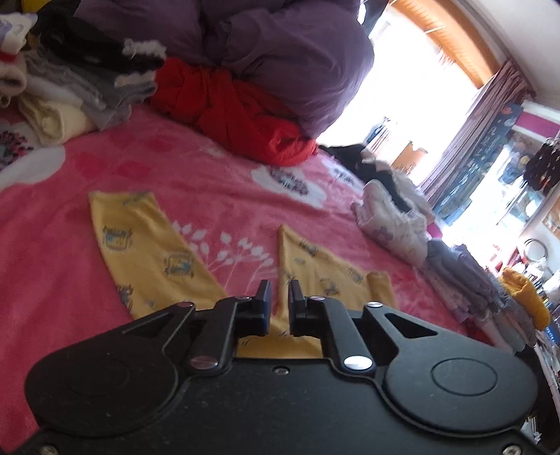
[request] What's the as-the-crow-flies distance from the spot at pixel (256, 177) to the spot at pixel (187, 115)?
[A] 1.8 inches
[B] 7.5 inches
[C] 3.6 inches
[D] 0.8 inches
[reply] [B]
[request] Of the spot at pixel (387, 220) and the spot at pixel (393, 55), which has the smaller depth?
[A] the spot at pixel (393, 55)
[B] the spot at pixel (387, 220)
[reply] [B]
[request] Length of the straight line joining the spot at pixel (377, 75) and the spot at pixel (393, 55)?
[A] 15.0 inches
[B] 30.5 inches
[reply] [A]
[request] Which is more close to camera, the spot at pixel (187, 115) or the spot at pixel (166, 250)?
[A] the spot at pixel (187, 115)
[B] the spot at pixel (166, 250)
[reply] [B]
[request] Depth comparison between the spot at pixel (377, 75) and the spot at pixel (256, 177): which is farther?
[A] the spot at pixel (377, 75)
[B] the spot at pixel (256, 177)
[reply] [A]
